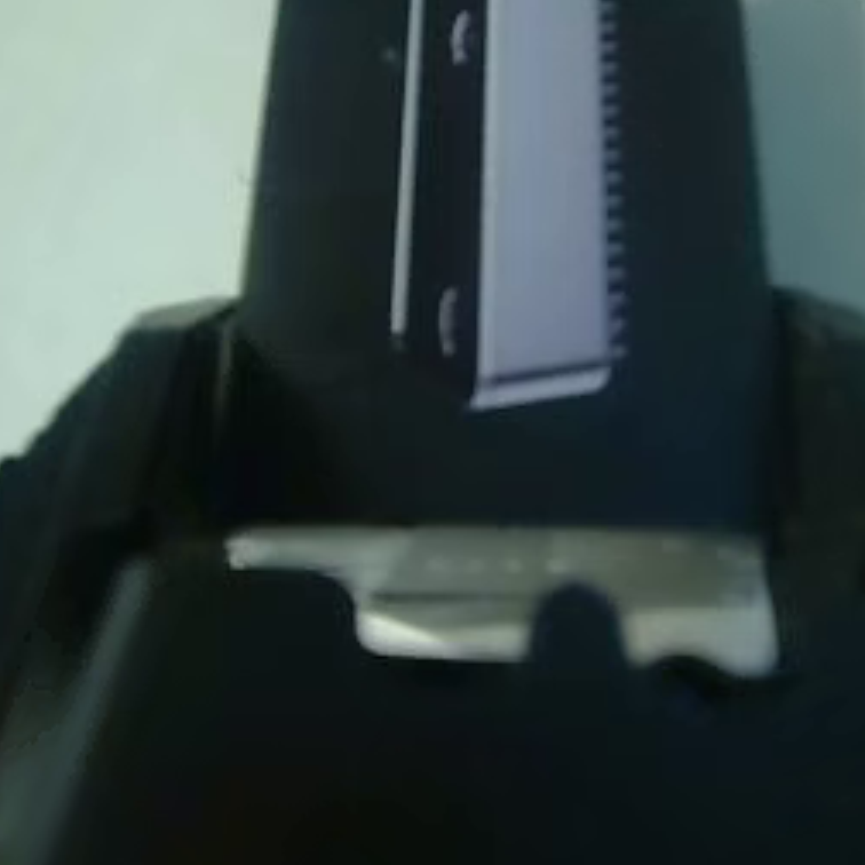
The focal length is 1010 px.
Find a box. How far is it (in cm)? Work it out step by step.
Pixel: (509, 310)
Opposite edges: (265, 114), (746, 119)
Span in pixels = sqrt((746 - 265)^2 + (119 - 114)^2) = 481 px
Actual span: about 5.3 cm
Distance = focal length * actual span / span in pixels = 1010 * 5.3 / 481 = 11.1 cm
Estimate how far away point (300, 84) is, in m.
0.116
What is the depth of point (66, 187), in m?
0.225
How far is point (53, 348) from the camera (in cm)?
20.6
